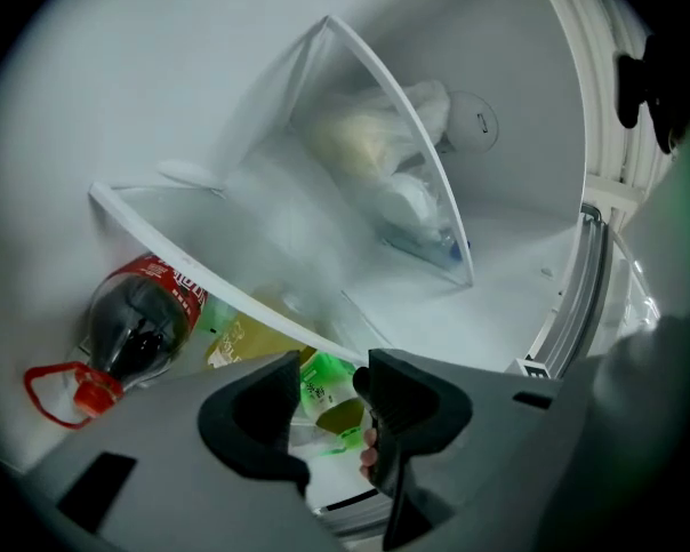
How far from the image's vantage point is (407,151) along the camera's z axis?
9.47 inches

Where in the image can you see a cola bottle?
[137, 321]

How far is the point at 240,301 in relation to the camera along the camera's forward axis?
9.1cm

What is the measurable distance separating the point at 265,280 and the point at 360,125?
0.366 metres

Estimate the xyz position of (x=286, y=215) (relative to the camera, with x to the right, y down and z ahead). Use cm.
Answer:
(-13.3, -13.7, 36.4)

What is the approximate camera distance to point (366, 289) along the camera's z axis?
1.504 ft

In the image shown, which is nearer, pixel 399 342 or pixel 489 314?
pixel 489 314

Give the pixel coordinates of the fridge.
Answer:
(521,254)

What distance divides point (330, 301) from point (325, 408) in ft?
0.948

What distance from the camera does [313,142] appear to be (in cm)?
28.5

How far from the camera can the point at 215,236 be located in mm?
291

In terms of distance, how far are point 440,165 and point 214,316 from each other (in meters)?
0.361

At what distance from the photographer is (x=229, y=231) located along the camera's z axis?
31.2 cm

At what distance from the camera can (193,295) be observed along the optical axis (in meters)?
0.147

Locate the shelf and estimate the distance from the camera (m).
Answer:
(201, 276), 0.076 m

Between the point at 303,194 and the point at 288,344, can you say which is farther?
the point at 303,194

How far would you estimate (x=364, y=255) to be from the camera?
509 millimetres

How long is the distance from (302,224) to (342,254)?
0.139 meters

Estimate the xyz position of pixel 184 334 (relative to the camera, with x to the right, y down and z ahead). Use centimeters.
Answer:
(-15.4, 5.8, 12.5)
